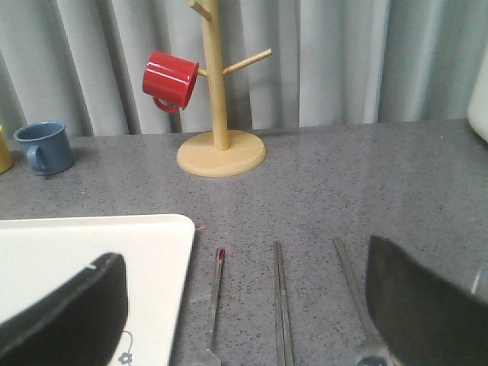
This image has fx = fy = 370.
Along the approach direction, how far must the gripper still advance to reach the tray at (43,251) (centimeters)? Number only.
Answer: 29
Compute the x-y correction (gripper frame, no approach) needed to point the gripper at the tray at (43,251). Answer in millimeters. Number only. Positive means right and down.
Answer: (-239, 170)
